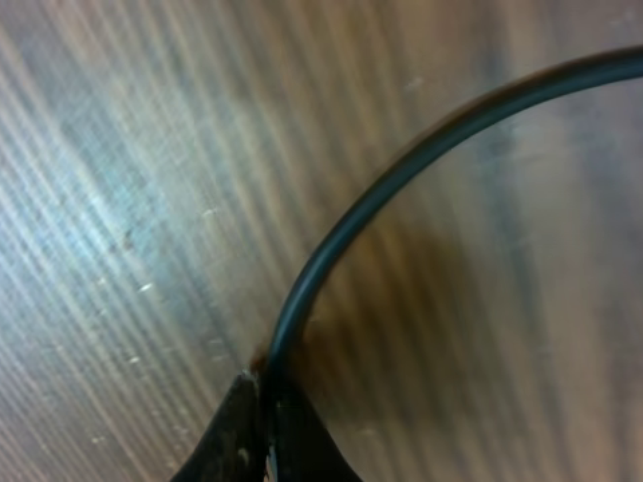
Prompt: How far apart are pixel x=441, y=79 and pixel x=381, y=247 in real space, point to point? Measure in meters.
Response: about 0.031 meters

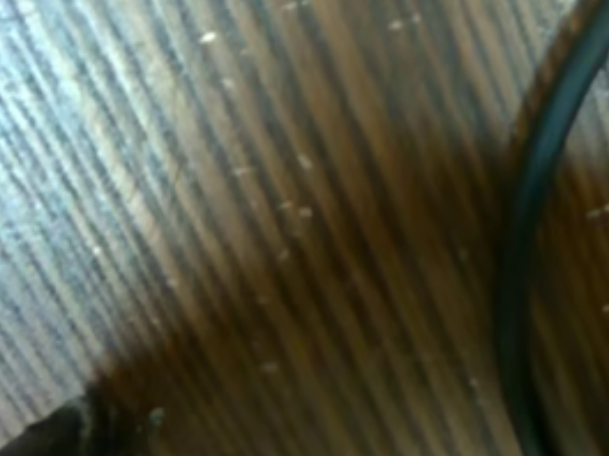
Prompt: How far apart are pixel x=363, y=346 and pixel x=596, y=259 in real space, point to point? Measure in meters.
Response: about 0.030 meters

